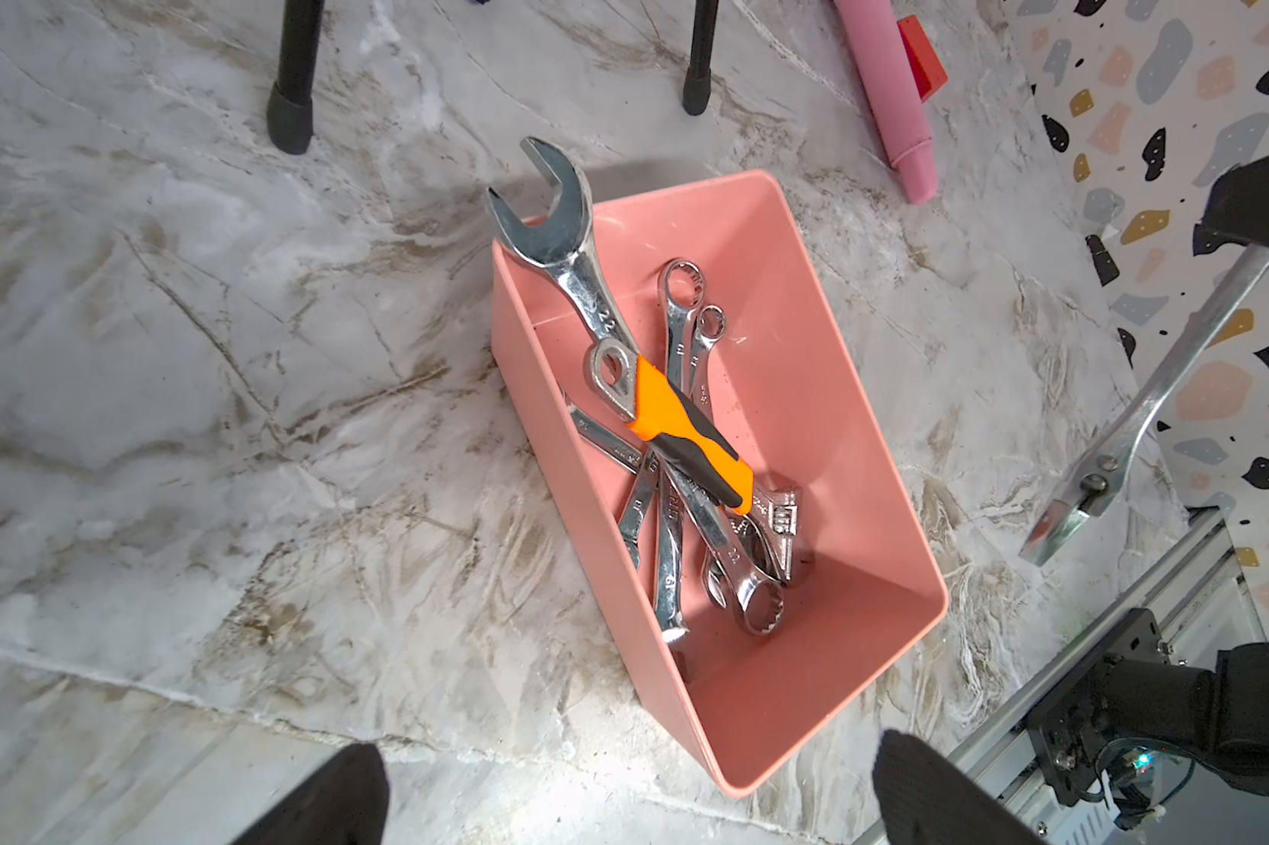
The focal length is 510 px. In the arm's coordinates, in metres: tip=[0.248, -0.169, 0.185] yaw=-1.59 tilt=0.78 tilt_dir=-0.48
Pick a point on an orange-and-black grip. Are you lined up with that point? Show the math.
Orange-and-black grip: at (688, 430)
Going straight down, the gripper lands at: (488, 660)
Error right in the picture: about 0.066 m
Error up in the picture: about 0.092 m
Picture right, in the arm's axes = (cos(yaw), sin(yaw)) = (cos(-1.59), sin(-1.59)) = (-0.019, -1.000)
Picture up, in the arm's axes = (-sin(yaw), cos(yaw)) = (1.000, -0.019)
Move = error right * picture right + error up * picture up = 0.066 * (-0.019, -1.000) + 0.092 * (1.000, -0.019) = (0.091, -0.068) m
Target = tip + move = (0.248, -0.169) + (0.091, -0.068) = (0.339, -0.237) m
Distance to move = sqrt(0.091^2 + (-0.068)^2) = 0.114 m
Lined up (within 0.02 m)? 0.114 >= 0.02, so no
